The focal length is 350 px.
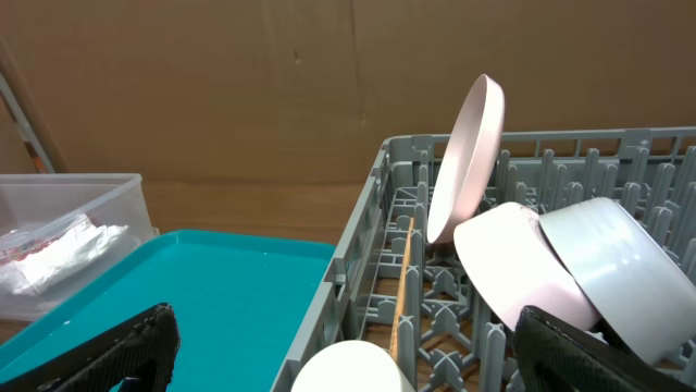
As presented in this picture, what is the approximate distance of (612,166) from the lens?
447mm

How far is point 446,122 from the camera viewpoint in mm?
555

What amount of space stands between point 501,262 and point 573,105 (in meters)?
0.380

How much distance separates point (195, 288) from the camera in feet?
1.354

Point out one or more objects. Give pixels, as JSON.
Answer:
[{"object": "plate", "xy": [468, 158]}]

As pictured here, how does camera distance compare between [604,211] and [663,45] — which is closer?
[604,211]

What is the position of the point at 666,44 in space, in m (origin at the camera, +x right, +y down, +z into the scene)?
(0.408, -0.191, 0.445)

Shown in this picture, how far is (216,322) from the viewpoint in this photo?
35.7 centimetres

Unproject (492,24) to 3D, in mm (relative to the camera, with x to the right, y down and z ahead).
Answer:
(204, -235, 484)

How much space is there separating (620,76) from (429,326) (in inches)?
16.92

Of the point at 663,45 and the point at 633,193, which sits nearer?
the point at 633,193

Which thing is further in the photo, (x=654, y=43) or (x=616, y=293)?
(x=654, y=43)

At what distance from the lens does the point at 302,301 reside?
1.227 feet

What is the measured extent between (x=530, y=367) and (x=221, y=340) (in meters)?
0.314

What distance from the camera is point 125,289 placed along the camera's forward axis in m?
0.425

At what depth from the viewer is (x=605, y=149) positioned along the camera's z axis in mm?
475

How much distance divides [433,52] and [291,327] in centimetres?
42.2

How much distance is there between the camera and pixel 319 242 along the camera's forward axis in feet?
1.582
